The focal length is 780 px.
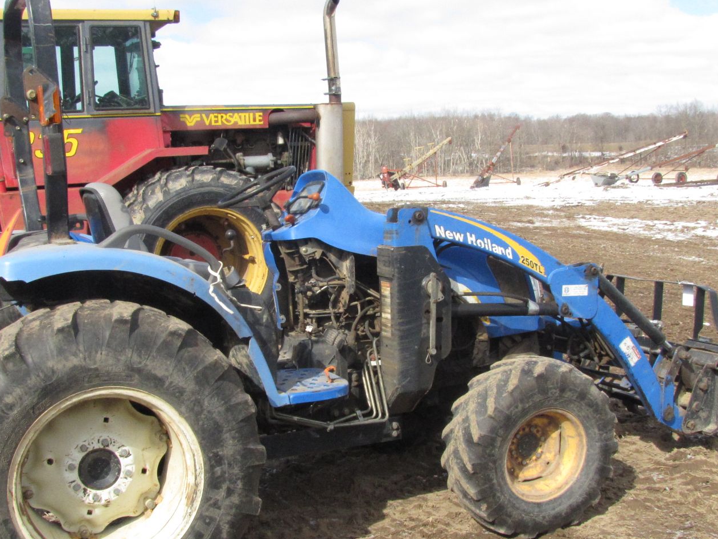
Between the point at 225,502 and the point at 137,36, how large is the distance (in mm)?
5621

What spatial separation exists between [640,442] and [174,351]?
3.18 meters

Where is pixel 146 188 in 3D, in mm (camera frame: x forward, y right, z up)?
(6958, -1905, 719)

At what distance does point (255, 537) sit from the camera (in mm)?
3453

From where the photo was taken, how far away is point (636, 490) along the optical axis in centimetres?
408

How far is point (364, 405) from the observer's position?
148 inches

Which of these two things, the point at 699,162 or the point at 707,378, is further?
the point at 699,162

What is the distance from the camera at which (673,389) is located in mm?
4285

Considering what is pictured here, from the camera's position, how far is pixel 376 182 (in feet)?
136

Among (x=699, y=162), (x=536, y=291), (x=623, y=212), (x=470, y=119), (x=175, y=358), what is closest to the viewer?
(x=175, y=358)

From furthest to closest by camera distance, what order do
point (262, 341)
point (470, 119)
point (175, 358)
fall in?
point (470, 119)
point (262, 341)
point (175, 358)

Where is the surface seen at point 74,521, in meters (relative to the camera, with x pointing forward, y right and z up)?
(2.83, -1.05, -0.93)

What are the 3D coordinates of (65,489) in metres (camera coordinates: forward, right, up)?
(2.82, -1.08, -0.81)

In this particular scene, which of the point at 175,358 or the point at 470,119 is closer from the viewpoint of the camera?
the point at 175,358

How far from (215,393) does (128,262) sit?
581mm

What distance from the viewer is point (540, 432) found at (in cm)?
375

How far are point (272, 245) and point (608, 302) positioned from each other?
74.7 inches

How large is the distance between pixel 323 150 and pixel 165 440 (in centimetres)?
577

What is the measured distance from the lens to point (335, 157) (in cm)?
835

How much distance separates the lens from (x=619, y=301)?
4186 mm

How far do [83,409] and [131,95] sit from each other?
5.14 metres

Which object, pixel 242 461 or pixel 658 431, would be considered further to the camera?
pixel 658 431

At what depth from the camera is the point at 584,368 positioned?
14.6 feet
